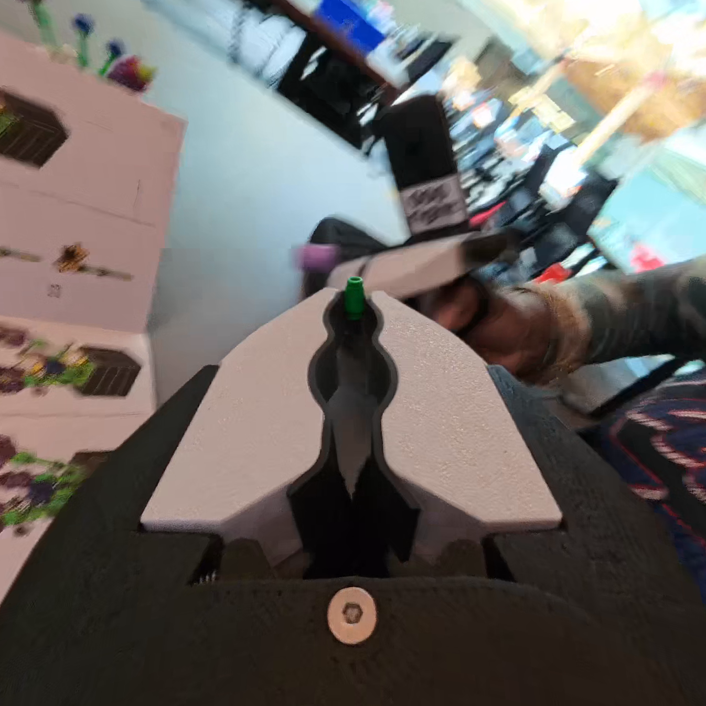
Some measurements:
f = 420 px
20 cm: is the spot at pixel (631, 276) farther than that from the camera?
yes
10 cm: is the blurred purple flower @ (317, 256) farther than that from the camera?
yes
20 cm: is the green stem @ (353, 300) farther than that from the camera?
no
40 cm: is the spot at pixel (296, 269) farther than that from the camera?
no
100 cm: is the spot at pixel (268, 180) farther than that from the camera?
no
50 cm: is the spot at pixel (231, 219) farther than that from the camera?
no
